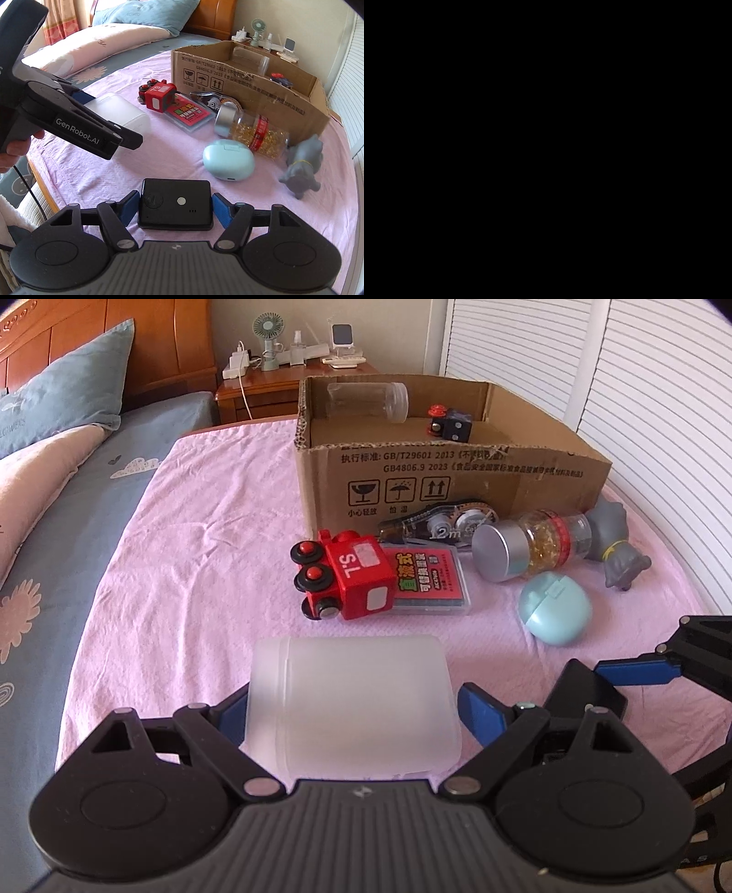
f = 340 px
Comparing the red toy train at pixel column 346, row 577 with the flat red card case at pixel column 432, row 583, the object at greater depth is the flat red card case.
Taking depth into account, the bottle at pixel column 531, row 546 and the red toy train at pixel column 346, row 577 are 0.121 m apart.
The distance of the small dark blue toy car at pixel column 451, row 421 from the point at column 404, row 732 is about 0.333 m.
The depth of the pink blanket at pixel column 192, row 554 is 0.234 m.
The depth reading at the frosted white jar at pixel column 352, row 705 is 0.116 m.
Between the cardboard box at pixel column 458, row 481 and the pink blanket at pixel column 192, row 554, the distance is 0.199 m.
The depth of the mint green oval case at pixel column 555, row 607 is 0.183 m.
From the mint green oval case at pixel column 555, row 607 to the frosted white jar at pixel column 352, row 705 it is 0.142 m.
